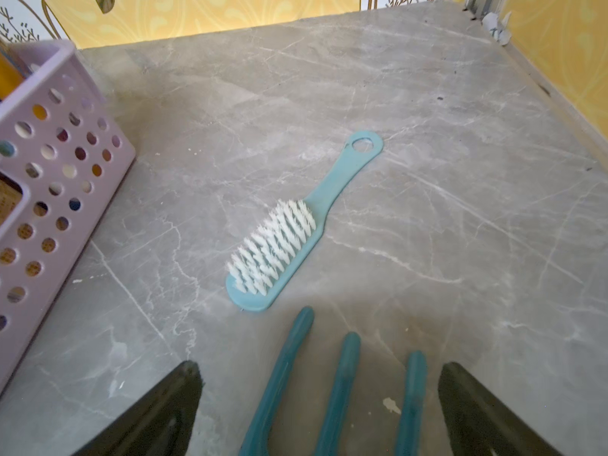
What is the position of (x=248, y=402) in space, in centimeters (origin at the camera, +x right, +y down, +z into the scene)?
(-2.8, 8.3, 13.2)

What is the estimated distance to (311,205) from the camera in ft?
0.624

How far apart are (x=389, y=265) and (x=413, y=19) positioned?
0.350 metres

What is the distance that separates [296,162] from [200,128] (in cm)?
10.9

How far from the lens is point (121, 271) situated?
178 mm

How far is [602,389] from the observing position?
0.118 meters

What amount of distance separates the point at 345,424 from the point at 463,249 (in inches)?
4.70

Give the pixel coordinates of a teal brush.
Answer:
[277,249]

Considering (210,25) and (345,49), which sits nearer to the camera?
(345,49)

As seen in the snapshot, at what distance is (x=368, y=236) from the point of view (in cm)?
17.5

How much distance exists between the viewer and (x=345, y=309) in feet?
0.494

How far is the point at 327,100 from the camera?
26.0cm

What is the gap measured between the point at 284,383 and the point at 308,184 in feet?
0.425

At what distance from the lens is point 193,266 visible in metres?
0.175

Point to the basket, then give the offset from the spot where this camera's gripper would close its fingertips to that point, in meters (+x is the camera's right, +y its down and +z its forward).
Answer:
(21, 220), offset (-0.157, -0.054, 0.050)

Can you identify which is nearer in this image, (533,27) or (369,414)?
(369,414)

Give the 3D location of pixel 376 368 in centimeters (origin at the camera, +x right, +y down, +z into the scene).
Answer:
(3.8, 6.9, 13.3)

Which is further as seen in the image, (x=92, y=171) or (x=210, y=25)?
(x=210, y=25)

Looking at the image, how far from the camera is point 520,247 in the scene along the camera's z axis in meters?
0.159
